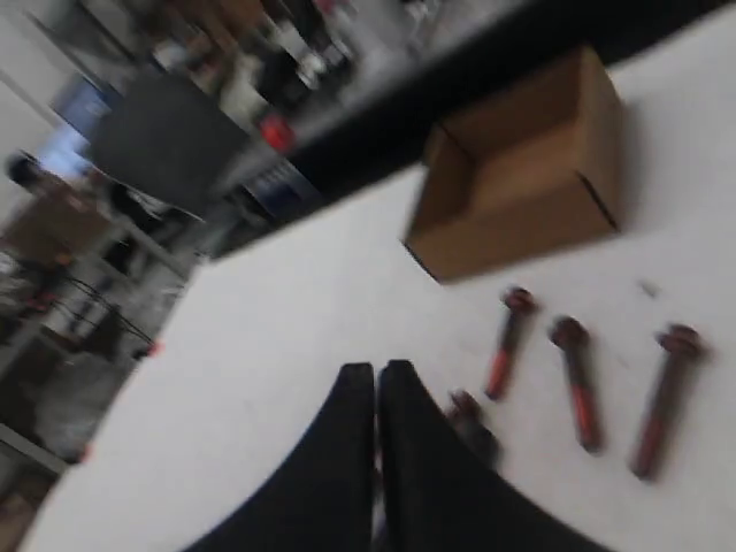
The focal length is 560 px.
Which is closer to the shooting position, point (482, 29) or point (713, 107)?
point (713, 107)

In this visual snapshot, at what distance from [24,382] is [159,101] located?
1599 mm

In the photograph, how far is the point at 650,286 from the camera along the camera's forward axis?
0.324 metres

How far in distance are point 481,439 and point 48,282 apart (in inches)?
90.87

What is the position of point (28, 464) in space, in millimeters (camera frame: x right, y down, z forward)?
(-1345, 830, 2221)

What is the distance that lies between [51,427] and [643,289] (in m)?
2.626

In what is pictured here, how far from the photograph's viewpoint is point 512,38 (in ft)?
1.980

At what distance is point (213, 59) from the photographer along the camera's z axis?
10.999 feet

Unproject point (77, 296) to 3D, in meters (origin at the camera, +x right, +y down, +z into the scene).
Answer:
(-1.448, 0.218, 2.794)

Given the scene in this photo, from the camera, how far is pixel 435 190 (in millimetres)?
502

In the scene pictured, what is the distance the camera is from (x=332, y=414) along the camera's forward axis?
99 mm

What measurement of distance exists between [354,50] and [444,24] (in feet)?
0.438

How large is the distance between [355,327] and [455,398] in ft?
0.492

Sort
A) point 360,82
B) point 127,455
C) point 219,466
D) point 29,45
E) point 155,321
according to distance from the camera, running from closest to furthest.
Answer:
point 219,466 → point 127,455 → point 360,82 → point 155,321 → point 29,45

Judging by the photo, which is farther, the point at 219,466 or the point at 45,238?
the point at 45,238

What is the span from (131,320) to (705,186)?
290.3 cm

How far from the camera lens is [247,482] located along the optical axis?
43.5 cm

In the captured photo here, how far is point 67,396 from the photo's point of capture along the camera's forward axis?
8.138 feet

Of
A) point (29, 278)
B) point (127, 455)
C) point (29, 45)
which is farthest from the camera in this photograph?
point (29, 45)

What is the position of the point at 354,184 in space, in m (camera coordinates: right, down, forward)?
(-0.023, -0.087, 0.733)

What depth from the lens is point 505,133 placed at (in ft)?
1.706

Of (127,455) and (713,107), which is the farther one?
(127,455)

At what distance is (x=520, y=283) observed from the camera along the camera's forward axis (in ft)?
1.294
